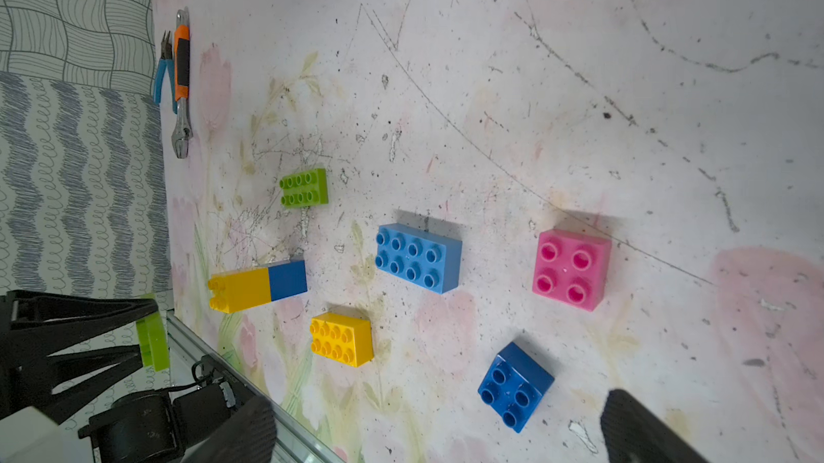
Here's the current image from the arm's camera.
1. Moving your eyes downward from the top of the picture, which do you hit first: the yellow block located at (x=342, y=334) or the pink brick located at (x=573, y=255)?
the pink brick
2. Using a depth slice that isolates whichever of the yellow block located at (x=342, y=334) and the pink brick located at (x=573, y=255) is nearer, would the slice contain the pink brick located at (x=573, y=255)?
yes
